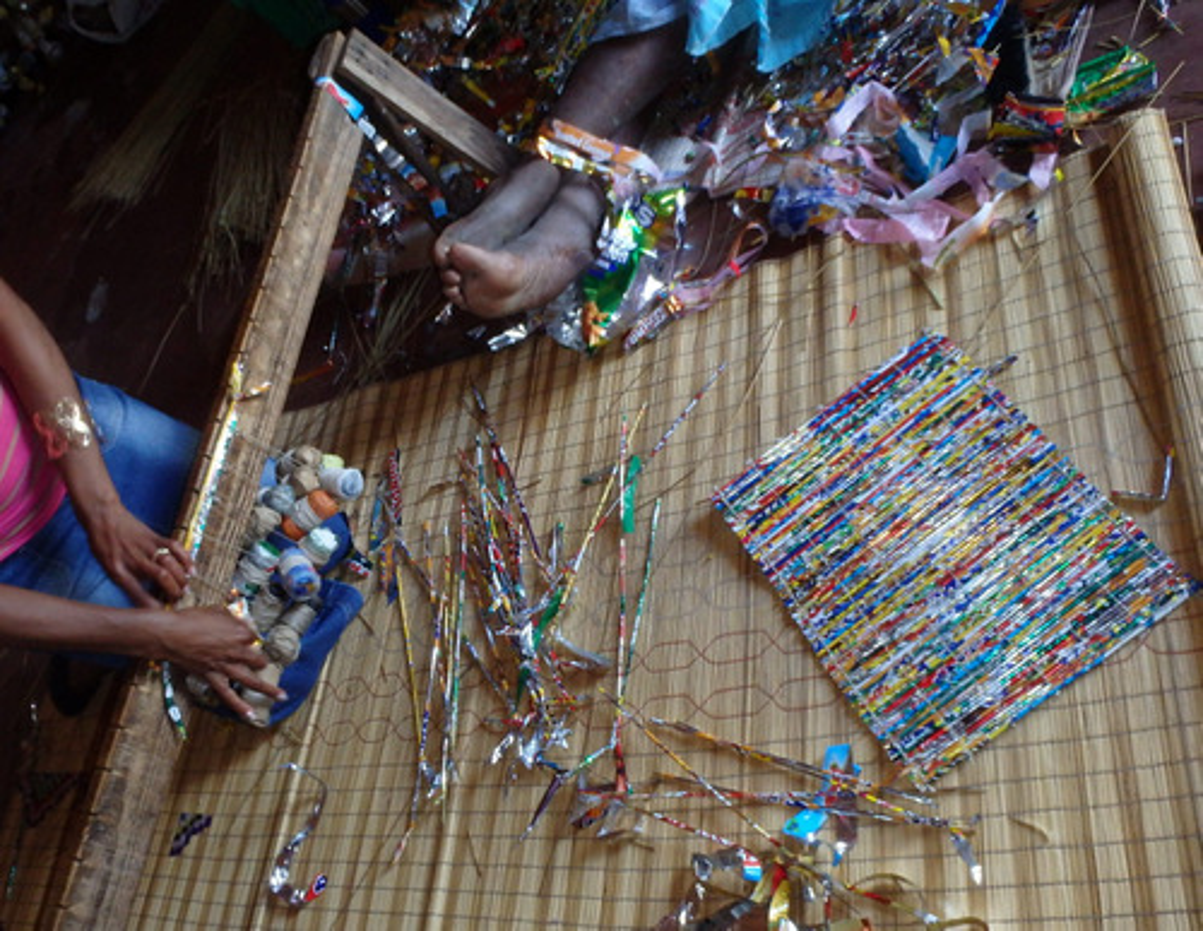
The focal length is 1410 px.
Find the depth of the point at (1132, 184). 1.80 m
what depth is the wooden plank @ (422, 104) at 2.09 m
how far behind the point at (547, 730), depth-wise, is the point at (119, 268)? 1.02 m
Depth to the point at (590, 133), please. 2.19 m
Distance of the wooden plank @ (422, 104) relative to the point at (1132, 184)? 1.01 m
